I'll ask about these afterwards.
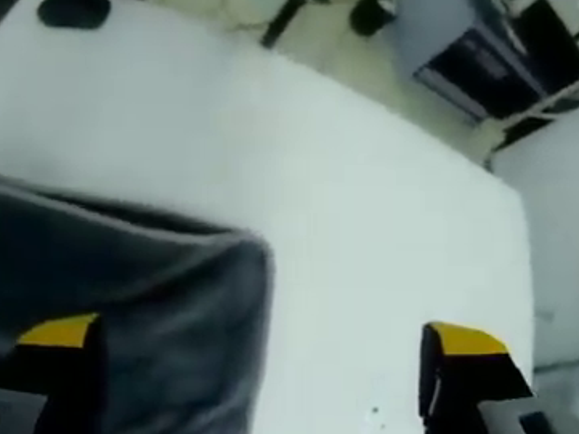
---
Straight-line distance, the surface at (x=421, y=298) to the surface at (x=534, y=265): 2286 mm.
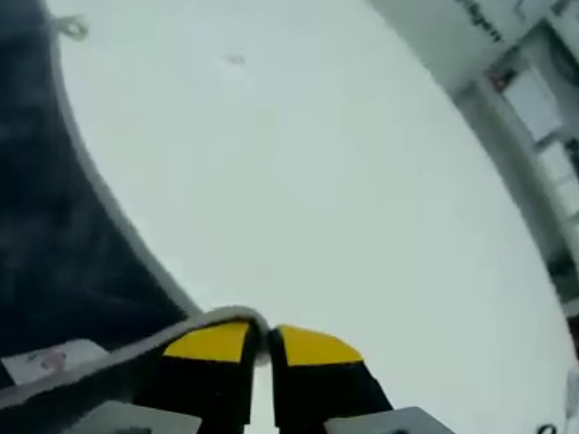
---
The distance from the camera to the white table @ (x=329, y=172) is 332 mm.
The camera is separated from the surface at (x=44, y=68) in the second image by 193 mm.
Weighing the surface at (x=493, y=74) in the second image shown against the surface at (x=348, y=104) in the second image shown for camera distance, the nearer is the surface at (x=348, y=104) in the second image shown.
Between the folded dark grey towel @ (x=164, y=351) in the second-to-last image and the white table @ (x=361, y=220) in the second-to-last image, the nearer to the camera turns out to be the folded dark grey towel.
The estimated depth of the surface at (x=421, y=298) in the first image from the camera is 478 mm.
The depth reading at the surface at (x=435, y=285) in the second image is 357 mm.
